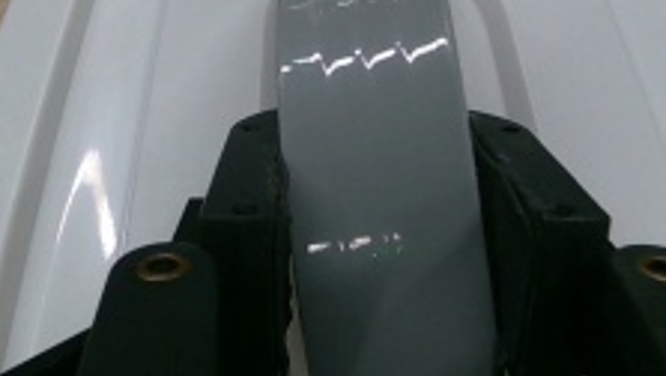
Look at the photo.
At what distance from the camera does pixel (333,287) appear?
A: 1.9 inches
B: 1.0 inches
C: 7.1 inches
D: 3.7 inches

D

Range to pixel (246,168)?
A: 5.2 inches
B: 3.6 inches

B

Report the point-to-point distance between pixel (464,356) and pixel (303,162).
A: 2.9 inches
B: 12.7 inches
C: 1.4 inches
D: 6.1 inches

C

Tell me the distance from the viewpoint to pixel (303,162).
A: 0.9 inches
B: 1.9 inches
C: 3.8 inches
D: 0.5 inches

C

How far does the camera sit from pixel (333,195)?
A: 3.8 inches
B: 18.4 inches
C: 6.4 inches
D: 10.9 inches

A

